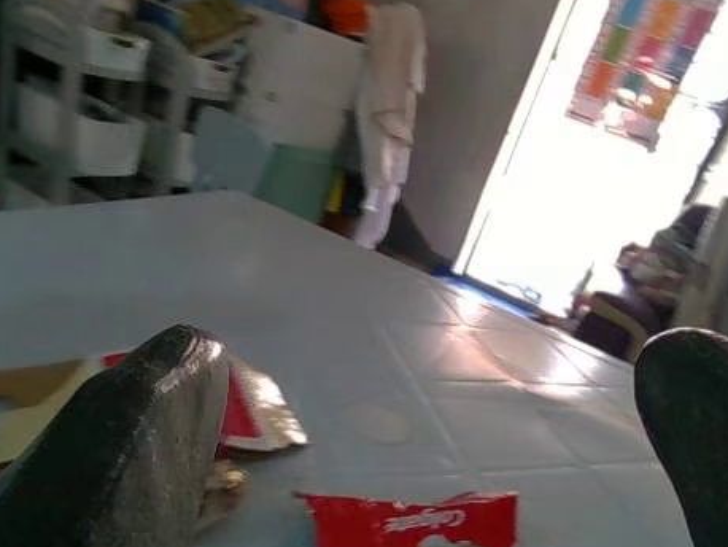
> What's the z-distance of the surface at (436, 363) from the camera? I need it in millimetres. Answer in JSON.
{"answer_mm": 582}
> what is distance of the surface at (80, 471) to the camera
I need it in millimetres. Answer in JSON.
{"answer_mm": 62}
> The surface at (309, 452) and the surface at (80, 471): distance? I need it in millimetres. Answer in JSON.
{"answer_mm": 340}
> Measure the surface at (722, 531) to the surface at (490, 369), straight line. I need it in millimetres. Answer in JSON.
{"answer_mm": 542}
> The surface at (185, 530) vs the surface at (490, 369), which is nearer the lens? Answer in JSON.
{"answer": "surface at (185, 530)"}
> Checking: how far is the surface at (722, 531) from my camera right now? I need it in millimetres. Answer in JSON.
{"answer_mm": 77}
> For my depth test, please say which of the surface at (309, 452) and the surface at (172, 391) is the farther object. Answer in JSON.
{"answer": "surface at (309, 452)"}
